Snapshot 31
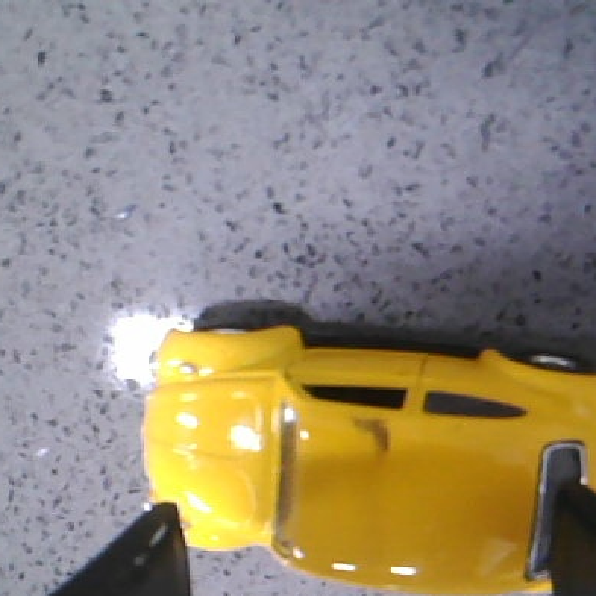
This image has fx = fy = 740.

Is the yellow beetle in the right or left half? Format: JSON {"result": "right"}
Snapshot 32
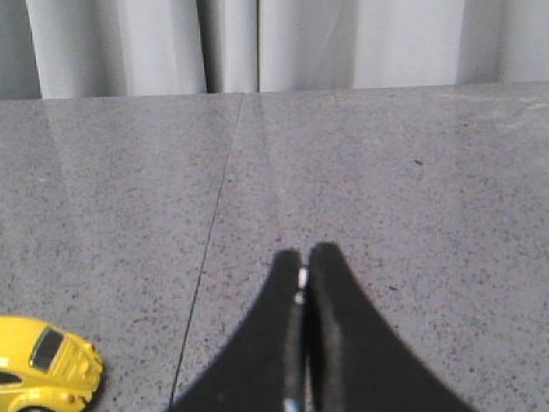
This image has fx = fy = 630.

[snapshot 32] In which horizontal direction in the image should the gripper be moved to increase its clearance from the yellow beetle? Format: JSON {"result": "right"}
